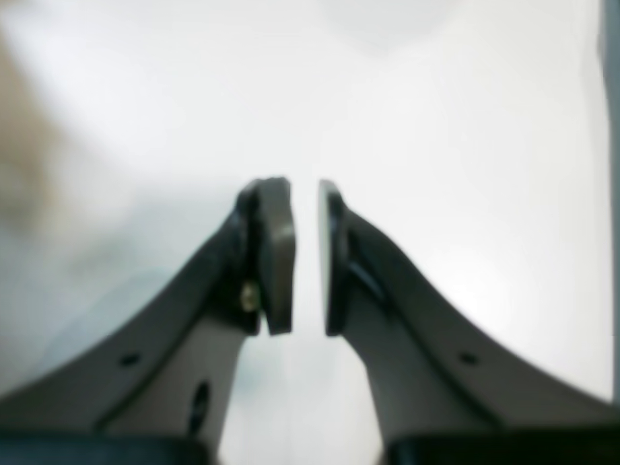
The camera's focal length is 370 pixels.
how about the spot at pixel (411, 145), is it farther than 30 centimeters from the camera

No.

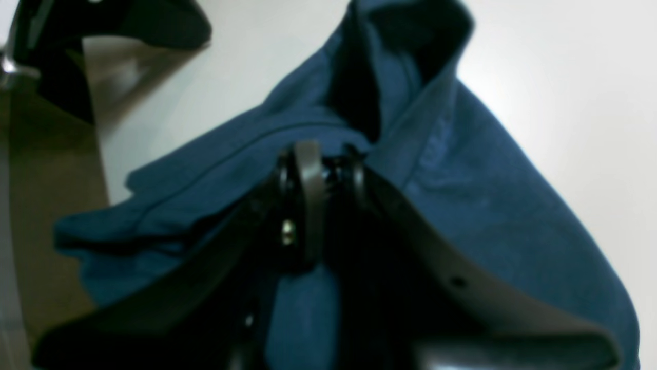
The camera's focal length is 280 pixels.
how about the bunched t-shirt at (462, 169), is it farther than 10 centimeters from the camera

Yes.

